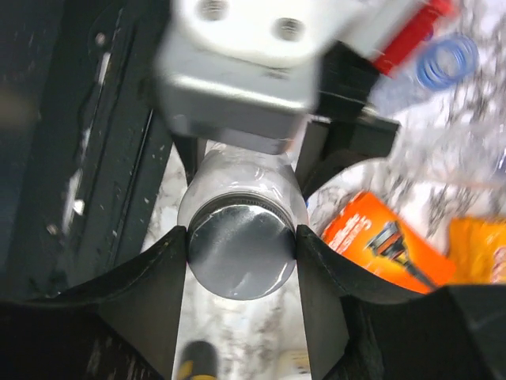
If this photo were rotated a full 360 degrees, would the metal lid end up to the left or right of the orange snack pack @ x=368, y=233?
left
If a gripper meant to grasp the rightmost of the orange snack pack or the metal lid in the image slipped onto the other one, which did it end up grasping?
the metal lid
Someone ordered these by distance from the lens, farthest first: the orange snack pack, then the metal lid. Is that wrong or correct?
correct
